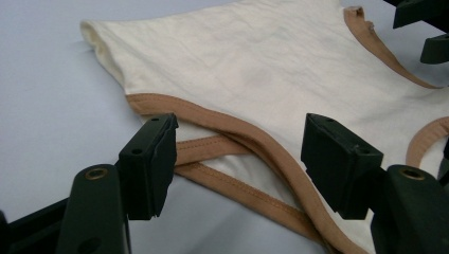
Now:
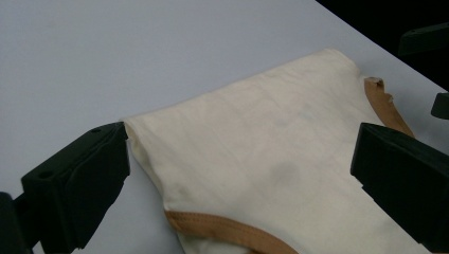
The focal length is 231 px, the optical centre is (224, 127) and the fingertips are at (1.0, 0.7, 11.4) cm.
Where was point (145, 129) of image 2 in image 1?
[108, 30]
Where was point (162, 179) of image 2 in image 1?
[122, 66]
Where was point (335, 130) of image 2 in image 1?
[311, 48]
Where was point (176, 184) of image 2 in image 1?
[137, 71]
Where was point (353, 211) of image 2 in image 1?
[327, 107]
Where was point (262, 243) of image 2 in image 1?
[228, 124]
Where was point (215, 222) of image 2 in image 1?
[177, 103]
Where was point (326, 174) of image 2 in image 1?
[300, 79]
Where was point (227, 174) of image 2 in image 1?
[194, 75]
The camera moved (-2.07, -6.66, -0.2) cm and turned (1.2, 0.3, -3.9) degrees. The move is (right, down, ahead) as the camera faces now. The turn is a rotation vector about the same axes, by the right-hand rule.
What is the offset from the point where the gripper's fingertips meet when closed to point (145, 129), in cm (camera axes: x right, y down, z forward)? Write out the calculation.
Match in image 1: (108, 30)
Lens distortion: small
Corrected for the turn = (108, 30) rotated by (-1.2, -0.3, 3.9) degrees = (114, 28)
Parallax in y = 28 - 129 = -101 px
Pixels from centre = 28 - 127 = -99 px
Depth = (focal length × move down - pixels from centre × move ahead) / parallax = (231 × (-6.66) - (-99) × (-0.2)) / (-101) = (-1538.46 - 19.8) / (-101) = -1558.26 / (-101) = 15.4 cm
Right of the camera = (x - centre x) × depth / focal length = (145 - 224) × 15.4 / 231 = -5.3 cm
Down from the camera = (y - centre y) × depth / focal length = (129 - 127) × 15.4 / 231 = 0.1 cm
From the fingertips = (right, down, depth) - fingertips = (-5.3, 0.1, 15.4) - (1.0, 0.7, 11.4) = (-6.3, -0.6, 4.0) cm
If I closed now, would that point be between the fingertips? no
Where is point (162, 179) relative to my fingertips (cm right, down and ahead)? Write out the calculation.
Match in image 1: (122, 66)
Lens distortion: small
Corrected for the turn = (122, 66) rotated by (-1.2, -0.3, 3.9) degrees = (125, 64)
Parallax in y = 64 - 179 = -115 px
Pixels from centre = 64 - 127 = -63 px
Depth = (focal length × move down - pixels from centre × move ahead) / parallax = (231 × (-6.66) - (-63) × (-0.2)) / (-115) = (-1538.46 - 12.6) / (-115) = -1551.06 / (-115) = 13.5 cm
Right of the camera = (x - centre x) × depth / focal length = (162 - 224) × 13.5 / 231 = -3.6 cm
Down from the camera = (y - centre y) × depth / focal length = (179 - 127) × 13.5 / 231 = 3.0 cm
From the fingertips = (right, down, depth) - fingertips = (-3.6, 3.0, 13.5) - (1.0, 0.7, 11.4) = (-4.6, 2.3, 2.1) cm
If I closed now, would that point be between the fingertips? no
